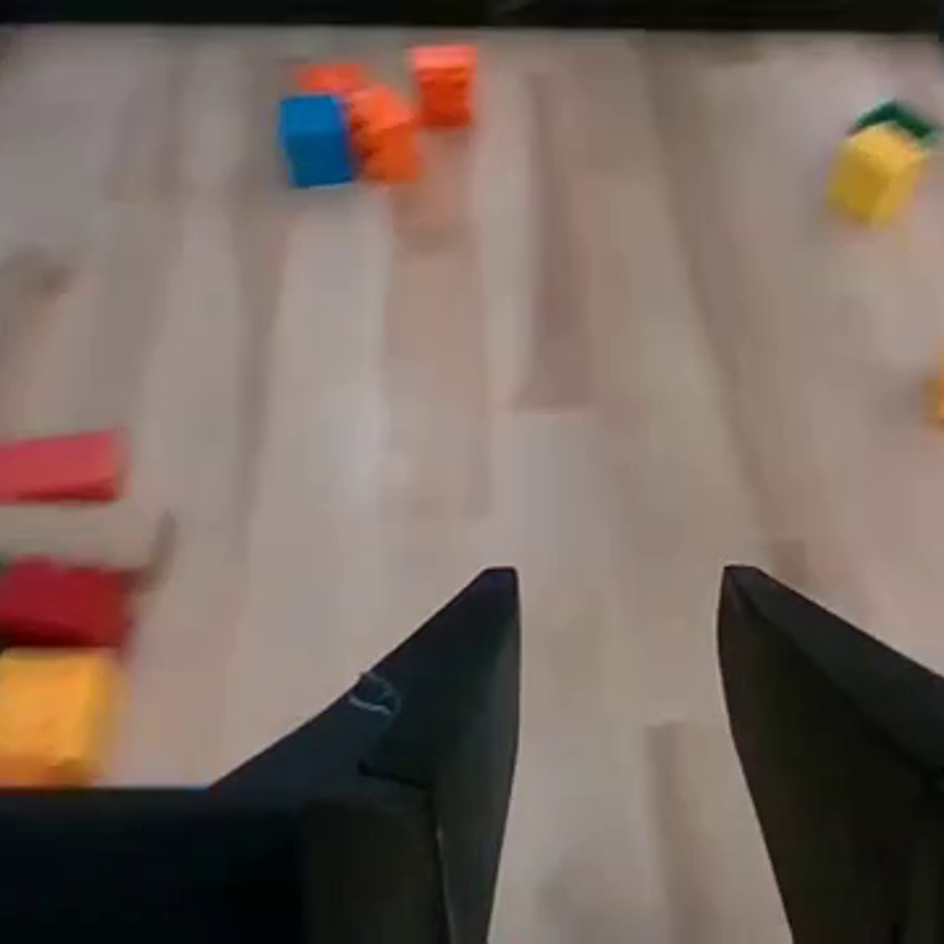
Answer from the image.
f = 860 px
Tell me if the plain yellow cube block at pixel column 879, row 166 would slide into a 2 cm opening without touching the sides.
No
